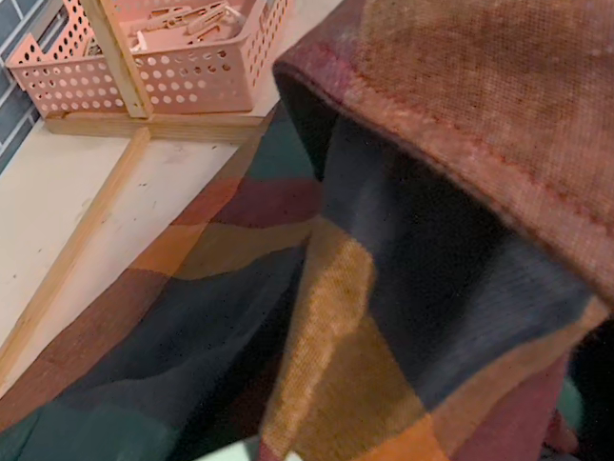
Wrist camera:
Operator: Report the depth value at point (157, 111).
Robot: ~25.3 inches
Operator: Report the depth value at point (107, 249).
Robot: ~21.6 inches
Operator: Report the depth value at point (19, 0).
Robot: ~26.5 inches
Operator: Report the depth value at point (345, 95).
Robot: ~4.8 inches
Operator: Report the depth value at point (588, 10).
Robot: ~4.4 inches
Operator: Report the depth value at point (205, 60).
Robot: ~23.5 inches
